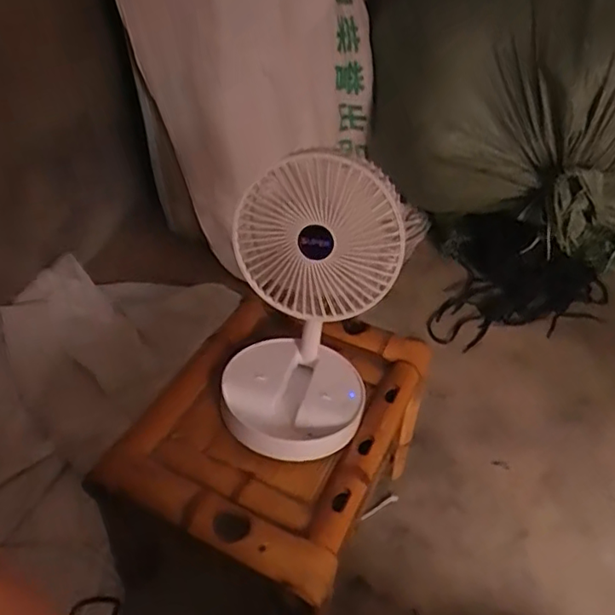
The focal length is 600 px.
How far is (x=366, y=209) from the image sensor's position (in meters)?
0.535

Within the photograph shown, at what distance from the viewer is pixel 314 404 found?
0.672 metres

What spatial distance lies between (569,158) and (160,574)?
0.911 m

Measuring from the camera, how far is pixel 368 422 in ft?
2.241

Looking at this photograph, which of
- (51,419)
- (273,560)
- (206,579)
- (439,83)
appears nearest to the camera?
(273,560)

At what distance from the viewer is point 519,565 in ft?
2.748

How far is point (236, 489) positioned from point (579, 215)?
0.775m

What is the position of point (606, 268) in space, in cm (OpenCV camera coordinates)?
(68.3, -8.9, 137.0)

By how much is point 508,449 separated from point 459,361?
20.2 centimetres

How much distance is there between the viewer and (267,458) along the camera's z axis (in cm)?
65.1

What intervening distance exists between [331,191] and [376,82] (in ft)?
2.563

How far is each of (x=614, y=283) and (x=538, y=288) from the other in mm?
211

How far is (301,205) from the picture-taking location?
557 millimetres

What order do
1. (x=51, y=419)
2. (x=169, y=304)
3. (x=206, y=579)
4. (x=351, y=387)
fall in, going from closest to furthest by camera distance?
(x=351, y=387)
(x=206, y=579)
(x=51, y=419)
(x=169, y=304)

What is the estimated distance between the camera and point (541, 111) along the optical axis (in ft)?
3.315

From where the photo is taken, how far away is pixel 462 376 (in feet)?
3.583

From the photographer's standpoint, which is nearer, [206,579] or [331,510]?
[331,510]

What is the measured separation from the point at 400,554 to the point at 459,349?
1.478 ft

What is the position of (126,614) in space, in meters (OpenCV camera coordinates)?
(-0.231, 0.391, 0.762)

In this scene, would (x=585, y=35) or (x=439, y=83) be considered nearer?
(x=585, y=35)

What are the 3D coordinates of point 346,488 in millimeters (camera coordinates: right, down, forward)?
(39, 184, 609)

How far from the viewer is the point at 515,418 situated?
40.36 inches

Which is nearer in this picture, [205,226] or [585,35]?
[585,35]
